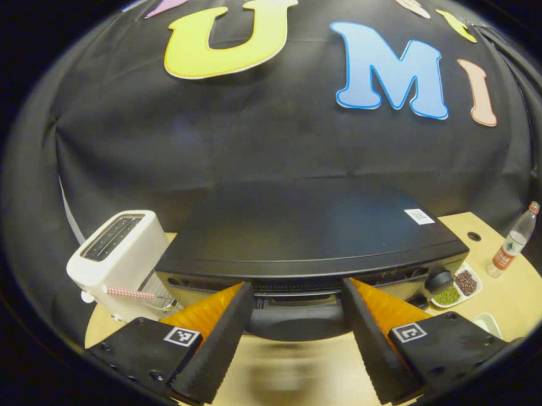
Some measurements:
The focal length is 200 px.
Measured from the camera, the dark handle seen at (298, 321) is 0.129 m away.
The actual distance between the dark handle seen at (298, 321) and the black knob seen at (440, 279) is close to 0.169 m.
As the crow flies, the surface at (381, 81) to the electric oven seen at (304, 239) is 0.454 m.
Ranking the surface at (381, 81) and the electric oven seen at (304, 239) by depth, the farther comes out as the surface at (381, 81).
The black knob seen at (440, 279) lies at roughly 0.146 m from the camera.
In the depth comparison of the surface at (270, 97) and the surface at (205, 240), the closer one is the surface at (205, 240).
